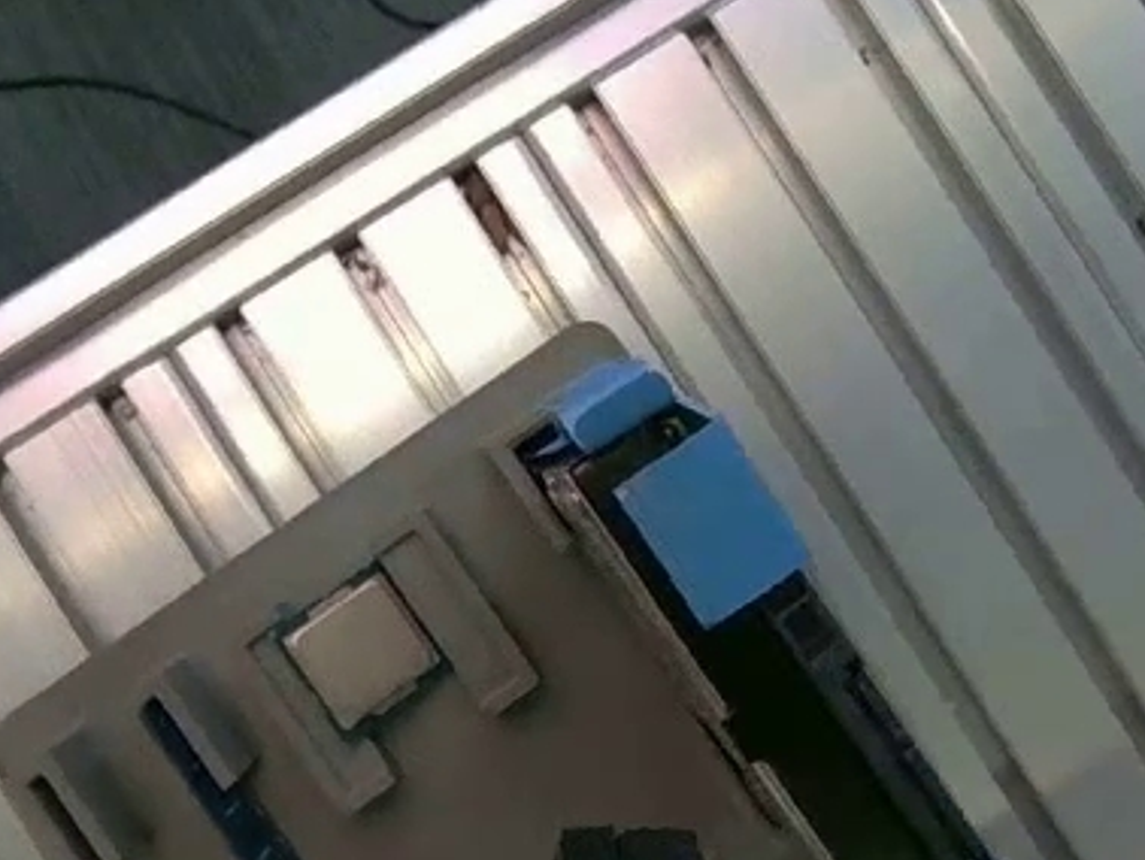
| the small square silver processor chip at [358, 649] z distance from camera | 32.3 centimetres |
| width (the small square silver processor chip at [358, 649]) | 3.1 centimetres |
